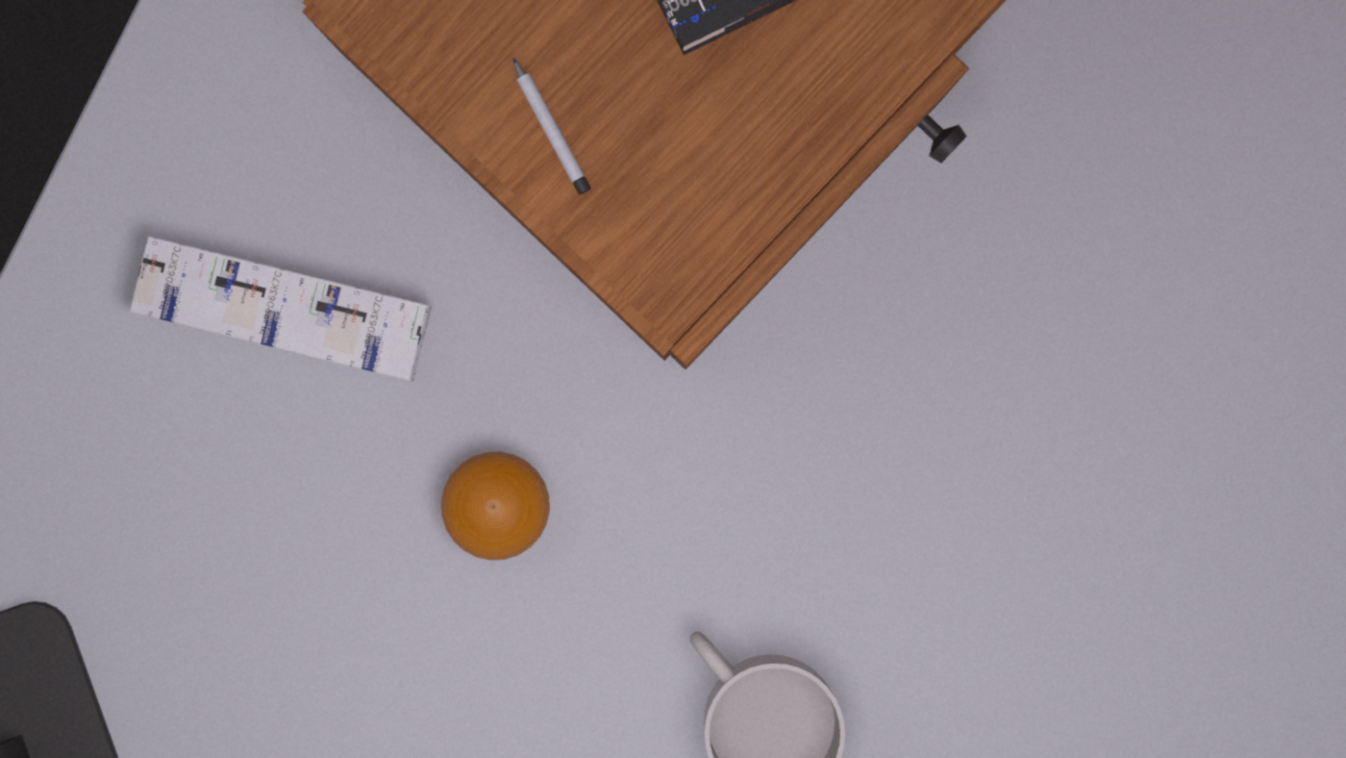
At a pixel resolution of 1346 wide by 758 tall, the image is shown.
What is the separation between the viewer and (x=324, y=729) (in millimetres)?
2621

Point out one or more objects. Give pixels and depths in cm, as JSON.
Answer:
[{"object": "pen", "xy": [551, 130], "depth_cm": 234.4}, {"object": "box", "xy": [280, 309], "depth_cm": 258.4}]

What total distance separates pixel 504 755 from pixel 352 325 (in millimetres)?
307

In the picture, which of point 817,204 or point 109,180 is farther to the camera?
point 109,180

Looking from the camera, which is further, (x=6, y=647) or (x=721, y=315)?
(x=6, y=647)

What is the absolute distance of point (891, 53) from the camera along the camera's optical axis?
2.35 m

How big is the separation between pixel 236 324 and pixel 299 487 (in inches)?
4.79

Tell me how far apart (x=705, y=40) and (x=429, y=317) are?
1.265 ft

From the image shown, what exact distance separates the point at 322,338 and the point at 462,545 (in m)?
0.17

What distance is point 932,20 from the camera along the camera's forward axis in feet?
7.72

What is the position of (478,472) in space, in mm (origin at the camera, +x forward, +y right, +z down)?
(2563, -128, 62)

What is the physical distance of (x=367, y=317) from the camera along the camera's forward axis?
2584mm

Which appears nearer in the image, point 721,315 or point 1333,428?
point 721,315

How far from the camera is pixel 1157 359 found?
2.62 metres

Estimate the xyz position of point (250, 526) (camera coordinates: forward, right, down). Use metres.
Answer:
(2.622, -0.284, 0.099)

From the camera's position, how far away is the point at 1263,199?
8.610ft

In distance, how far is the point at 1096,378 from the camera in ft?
8.61

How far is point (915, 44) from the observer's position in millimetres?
2353
